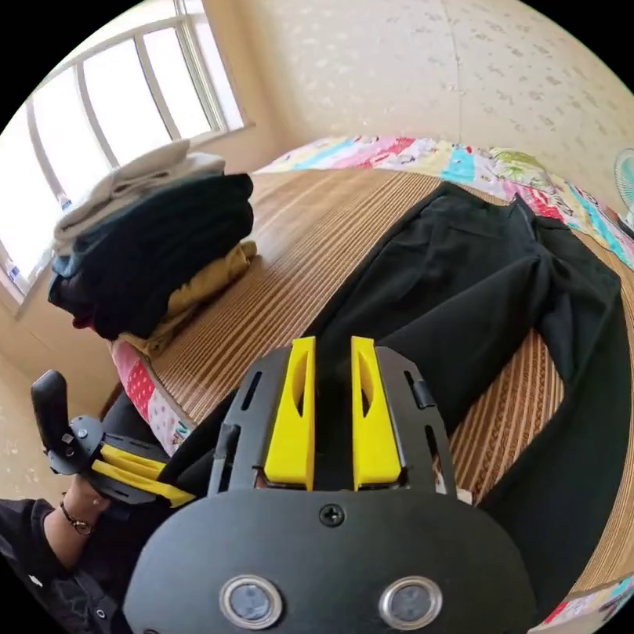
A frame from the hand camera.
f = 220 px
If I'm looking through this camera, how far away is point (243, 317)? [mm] 298
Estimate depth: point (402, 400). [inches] 3.0
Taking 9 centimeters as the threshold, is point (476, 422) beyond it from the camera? Yes
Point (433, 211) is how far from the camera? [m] 0.375
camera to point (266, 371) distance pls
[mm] 94
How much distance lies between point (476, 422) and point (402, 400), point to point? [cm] 14.8
